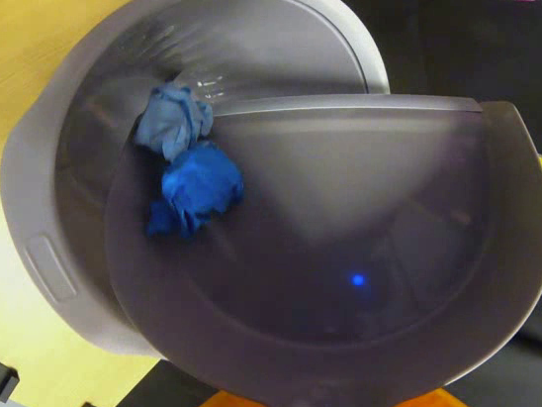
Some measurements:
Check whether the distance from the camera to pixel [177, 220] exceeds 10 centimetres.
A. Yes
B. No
A
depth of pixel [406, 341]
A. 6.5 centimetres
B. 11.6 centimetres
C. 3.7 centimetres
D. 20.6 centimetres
B
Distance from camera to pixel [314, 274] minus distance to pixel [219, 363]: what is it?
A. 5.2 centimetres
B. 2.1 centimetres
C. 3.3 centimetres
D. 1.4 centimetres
C
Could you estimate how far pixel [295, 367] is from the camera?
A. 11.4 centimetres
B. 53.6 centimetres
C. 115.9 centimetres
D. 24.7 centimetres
A
